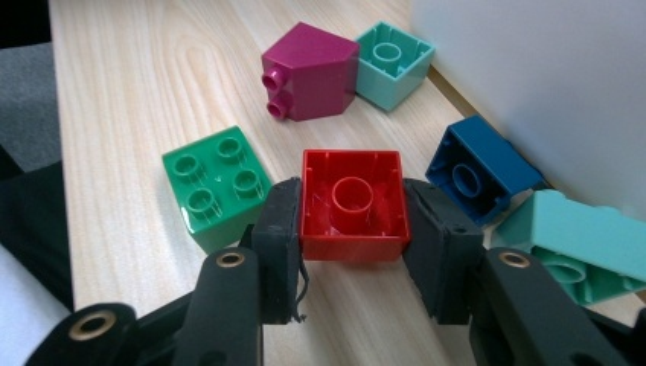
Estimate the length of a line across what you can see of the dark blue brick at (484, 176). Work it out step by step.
True span ≈ 3.1 cm
Opposite edges: (443, 137), (509, 200)
Span in pixels = √((509 - 443)² + (200 - 137)²) = 91 px
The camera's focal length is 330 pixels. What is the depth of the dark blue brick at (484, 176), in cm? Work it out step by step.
Depth = focal length · true span / span in pixels = 330 · 3.1 / 91 = 11.2 cm
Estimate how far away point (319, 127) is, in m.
0.156
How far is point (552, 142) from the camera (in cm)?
11.8
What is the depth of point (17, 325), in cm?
13.6
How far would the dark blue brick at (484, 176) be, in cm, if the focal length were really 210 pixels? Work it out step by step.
Depth = focal length · true span / span in pixels = 210 · 3.1 / 91 = 7.2 cm
